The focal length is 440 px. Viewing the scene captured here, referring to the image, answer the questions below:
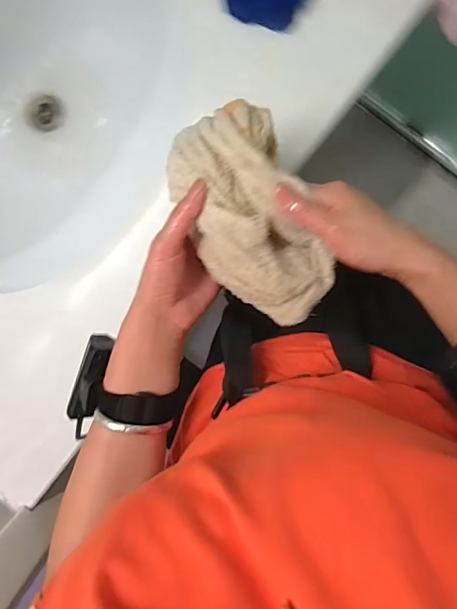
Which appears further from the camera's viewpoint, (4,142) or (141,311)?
(4,142)

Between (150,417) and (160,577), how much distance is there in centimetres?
18.4

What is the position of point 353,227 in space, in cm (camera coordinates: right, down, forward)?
(9.2, -5.8, 31.3)

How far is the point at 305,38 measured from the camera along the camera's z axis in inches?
19.11

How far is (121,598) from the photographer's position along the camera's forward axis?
0.607 feet

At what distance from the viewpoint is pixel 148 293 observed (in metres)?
0.359

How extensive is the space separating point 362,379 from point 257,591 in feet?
0.607

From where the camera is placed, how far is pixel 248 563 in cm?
18.0

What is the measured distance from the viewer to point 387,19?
0.467m

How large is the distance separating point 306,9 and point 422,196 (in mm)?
1062

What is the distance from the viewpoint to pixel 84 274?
69.1 centimetres

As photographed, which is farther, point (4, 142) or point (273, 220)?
point (4, 142)

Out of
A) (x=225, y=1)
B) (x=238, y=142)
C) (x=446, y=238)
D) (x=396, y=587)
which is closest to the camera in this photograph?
(x=396, y=587)

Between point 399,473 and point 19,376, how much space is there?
60.1cm

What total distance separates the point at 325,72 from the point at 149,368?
0.389 meters

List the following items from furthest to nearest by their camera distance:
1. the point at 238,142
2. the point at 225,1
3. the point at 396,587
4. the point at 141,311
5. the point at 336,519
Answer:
the point at 225,1 > the point at 141,311 > the point at 238,142 > the point at 336,519 > the point at 396,587

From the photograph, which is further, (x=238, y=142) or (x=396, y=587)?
(x=238, y=142)

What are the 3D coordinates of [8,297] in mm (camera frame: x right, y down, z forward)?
(-311, -17, 657)

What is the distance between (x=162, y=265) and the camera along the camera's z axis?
0.352 metres

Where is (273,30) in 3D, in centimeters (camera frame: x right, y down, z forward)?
(5.5, -33.4, 49.0)

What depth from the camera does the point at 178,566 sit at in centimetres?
19.0

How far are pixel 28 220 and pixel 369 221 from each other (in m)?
0.543

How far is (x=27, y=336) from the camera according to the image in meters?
0.665
